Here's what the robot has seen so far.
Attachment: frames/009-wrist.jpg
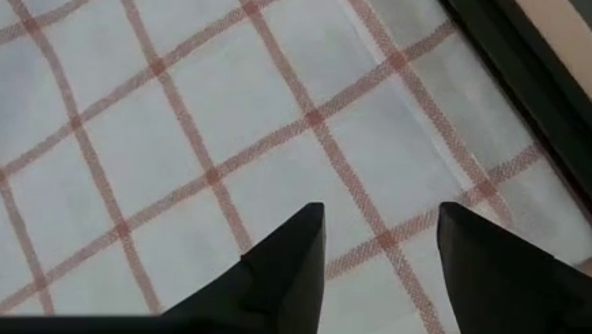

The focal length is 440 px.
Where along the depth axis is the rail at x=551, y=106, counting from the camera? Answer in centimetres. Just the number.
16.9
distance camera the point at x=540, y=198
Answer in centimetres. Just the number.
18.1
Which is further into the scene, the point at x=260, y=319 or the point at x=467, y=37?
point at x=467, y=37
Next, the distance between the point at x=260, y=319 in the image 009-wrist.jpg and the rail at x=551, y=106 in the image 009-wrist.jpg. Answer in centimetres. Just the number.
16.4
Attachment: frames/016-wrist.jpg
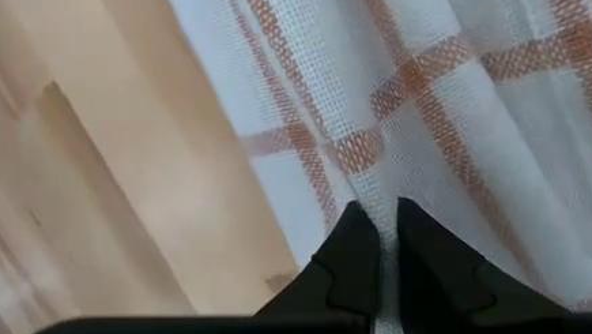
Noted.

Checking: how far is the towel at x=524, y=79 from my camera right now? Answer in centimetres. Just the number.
9.8
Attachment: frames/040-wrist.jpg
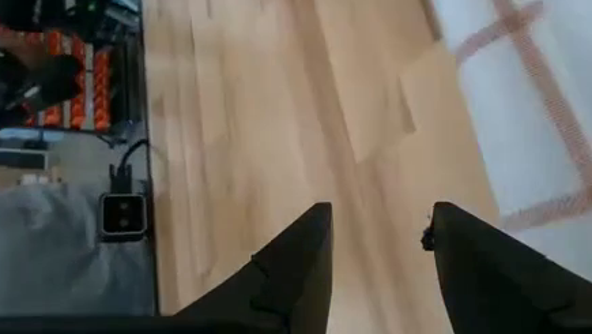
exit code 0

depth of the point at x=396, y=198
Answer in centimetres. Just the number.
21.3
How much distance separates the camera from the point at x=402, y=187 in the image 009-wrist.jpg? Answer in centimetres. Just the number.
20.0
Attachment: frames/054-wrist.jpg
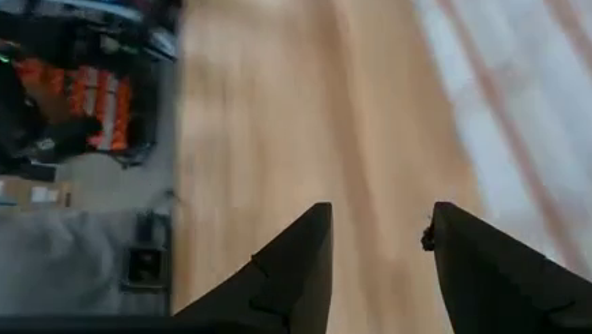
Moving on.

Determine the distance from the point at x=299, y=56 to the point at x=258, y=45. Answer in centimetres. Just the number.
8.7
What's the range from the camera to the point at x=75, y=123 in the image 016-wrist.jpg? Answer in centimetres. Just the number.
18.7
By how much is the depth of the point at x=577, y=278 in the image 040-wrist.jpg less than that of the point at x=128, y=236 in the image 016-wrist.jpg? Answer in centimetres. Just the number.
13.7
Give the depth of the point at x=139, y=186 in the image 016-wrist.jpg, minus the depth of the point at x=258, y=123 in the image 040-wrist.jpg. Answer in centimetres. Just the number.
-14.1
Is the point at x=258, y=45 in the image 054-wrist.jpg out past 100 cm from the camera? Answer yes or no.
no
